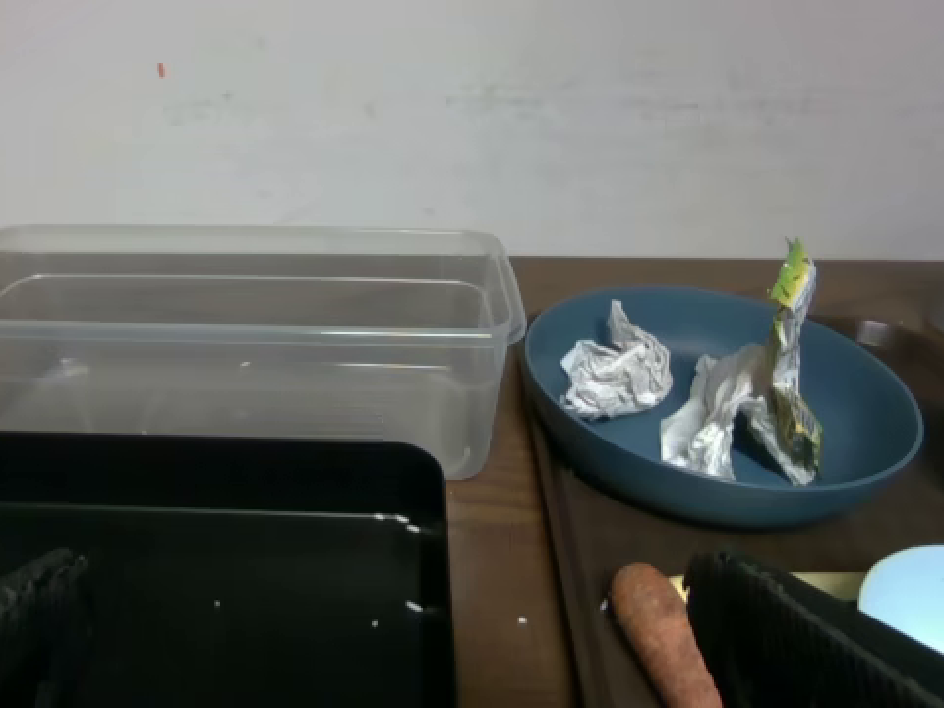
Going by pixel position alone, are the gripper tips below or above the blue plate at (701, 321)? Below
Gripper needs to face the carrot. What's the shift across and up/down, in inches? Right 4.0 inches; down 5.0 inches
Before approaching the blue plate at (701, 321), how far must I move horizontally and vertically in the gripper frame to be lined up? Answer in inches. Right 8.4 inches; down 3.9 inches
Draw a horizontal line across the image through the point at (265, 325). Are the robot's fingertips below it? Yes
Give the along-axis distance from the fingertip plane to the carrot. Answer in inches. 4.3 inches
